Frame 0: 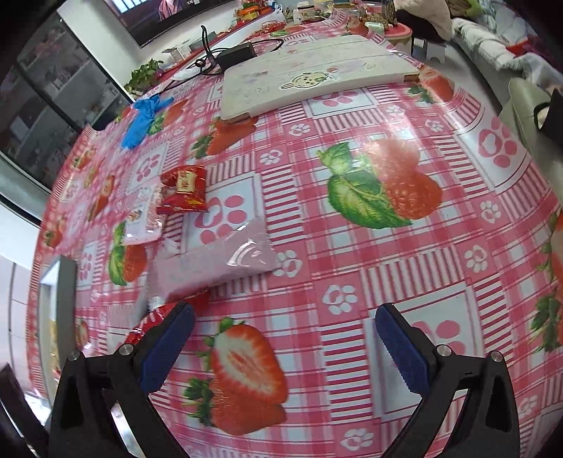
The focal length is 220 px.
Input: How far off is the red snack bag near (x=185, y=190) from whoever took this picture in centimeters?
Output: Around 15.4 cm
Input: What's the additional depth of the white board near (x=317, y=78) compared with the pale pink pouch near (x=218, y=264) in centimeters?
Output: Around 5.4 cm
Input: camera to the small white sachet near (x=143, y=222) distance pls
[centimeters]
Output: Around 17.1 cm
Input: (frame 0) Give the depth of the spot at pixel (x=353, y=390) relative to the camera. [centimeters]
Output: Around 9.8 cm
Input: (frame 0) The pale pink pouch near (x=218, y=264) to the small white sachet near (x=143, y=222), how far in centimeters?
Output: Around 10.0 cm
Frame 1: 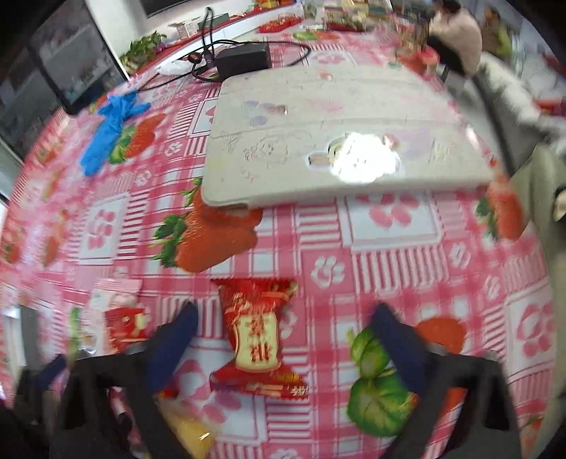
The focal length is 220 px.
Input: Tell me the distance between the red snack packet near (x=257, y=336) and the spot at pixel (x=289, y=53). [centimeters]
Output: Around 34.5 cm
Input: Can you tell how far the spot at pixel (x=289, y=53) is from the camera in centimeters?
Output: Around 23.0 cm
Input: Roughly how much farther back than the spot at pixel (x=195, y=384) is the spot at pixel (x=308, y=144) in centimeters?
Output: Around 3.9 cm
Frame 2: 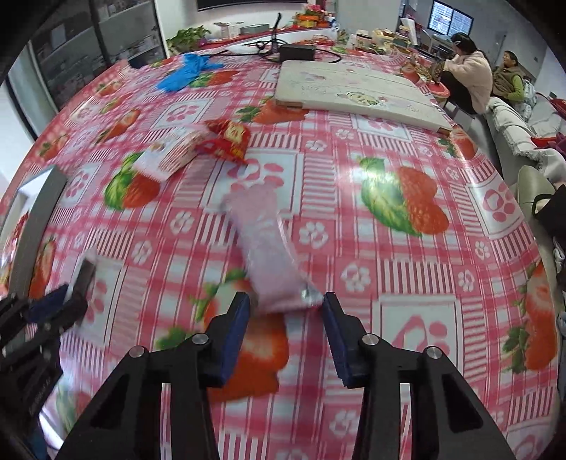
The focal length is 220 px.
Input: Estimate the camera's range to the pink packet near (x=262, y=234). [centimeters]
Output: Around 13.0 cm
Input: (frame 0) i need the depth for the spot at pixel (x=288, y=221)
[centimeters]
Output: Around 14.8 cm
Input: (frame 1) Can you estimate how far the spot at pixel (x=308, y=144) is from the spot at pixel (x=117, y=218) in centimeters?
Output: Around 17.8 cm
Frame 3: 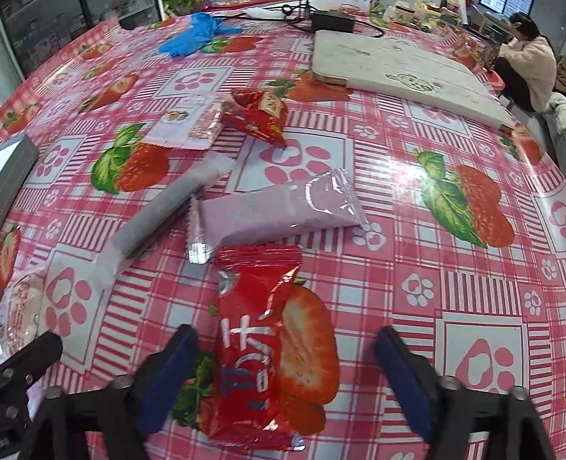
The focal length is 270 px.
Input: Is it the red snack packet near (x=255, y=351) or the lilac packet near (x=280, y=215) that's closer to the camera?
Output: The red snack packet
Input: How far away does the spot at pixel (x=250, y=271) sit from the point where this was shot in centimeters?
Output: Around 11.4 cm
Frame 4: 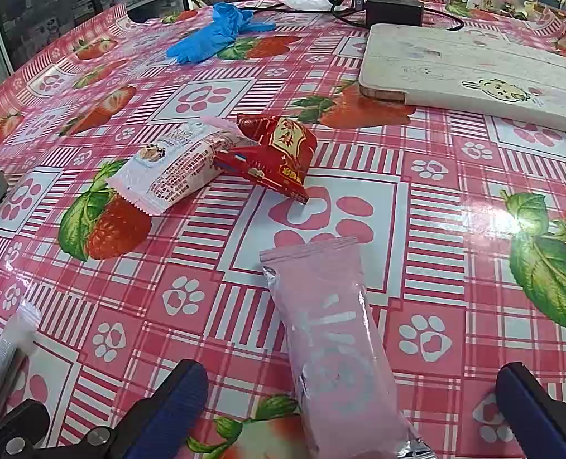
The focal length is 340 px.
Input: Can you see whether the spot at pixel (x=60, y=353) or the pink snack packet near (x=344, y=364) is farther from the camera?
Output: The spot at pixel (x=60, y=353)
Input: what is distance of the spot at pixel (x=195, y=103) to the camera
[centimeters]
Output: Around 25.7 cm
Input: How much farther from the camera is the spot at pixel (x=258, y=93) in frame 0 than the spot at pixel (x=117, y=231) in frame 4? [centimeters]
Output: 3.3 cm
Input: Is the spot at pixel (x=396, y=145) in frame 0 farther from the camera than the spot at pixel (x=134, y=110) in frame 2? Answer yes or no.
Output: No
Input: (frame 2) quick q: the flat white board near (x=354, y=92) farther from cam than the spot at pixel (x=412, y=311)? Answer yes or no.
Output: Yes
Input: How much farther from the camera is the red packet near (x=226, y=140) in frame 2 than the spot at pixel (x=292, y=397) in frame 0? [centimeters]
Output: 4.8 cm
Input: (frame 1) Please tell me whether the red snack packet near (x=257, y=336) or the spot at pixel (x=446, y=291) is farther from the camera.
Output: The spot at pixel (x=446, y=291)
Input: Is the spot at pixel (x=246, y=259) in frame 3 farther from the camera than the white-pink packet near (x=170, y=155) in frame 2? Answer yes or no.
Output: No
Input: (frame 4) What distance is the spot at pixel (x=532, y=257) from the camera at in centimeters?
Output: Around 12.1 cm
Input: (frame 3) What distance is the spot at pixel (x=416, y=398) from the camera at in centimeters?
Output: Around 6.3 cm
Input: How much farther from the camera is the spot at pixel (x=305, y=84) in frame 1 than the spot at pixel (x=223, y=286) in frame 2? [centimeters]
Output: 4.5 cm
